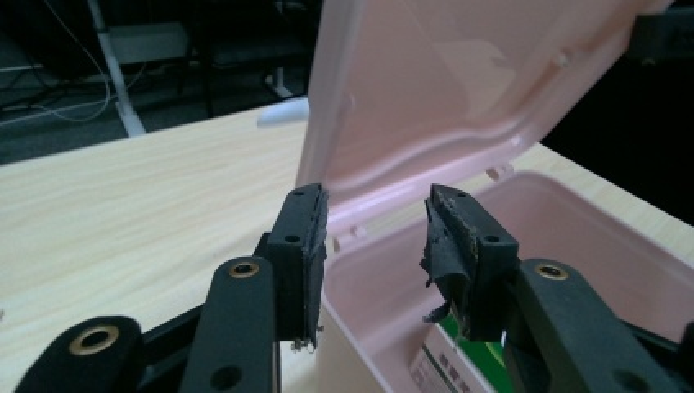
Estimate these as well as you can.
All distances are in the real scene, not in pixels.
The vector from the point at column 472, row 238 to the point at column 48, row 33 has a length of 205.0 cm.
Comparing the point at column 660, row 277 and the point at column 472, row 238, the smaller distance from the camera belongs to the point at column 472, row 238.
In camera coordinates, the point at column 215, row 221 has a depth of 37.6 cm.
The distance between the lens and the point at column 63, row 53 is 157.5 cm.
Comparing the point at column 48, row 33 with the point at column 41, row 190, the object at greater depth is the point at column 48, row 33.
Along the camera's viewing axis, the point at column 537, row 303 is 6.2 cm out.
